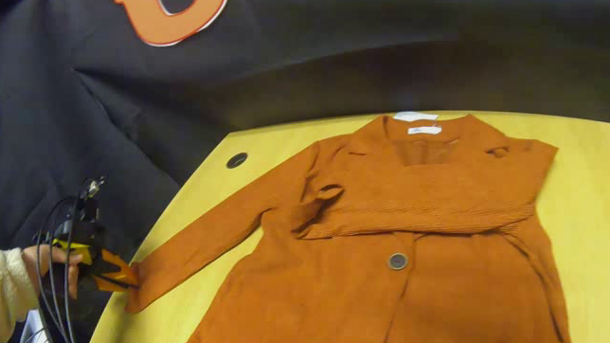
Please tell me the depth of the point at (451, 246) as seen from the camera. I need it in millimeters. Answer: 306 mm.
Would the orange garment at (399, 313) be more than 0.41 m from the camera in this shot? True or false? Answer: False.
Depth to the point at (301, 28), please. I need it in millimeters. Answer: 483 mm.
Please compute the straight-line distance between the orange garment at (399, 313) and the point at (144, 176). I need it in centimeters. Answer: 83.1 cm.
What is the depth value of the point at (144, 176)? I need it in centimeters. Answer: 83.4 cm.
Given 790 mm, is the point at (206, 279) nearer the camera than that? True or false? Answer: True.
